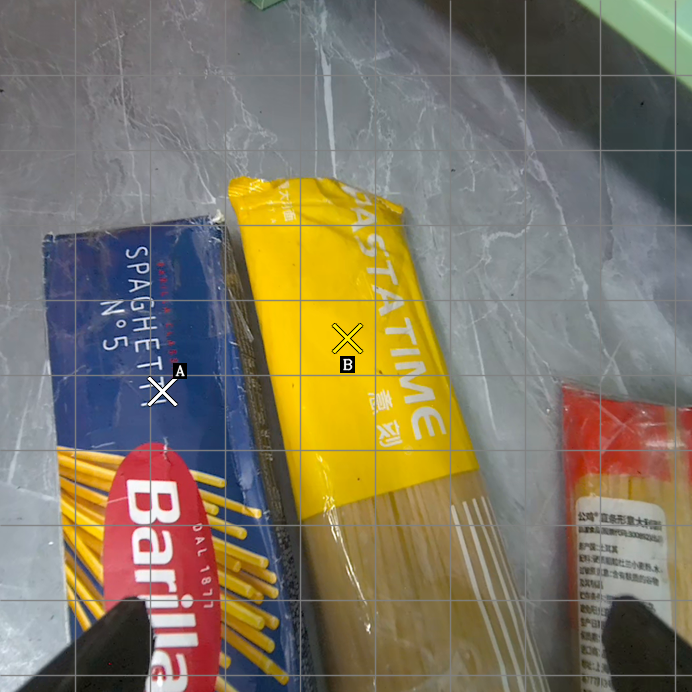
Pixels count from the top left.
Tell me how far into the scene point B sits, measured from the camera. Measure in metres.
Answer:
0.190 meters
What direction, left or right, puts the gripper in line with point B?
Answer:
left
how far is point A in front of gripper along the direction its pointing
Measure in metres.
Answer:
0.082 meters
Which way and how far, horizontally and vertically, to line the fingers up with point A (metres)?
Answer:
0.079 meters left, then 0.005 meters up
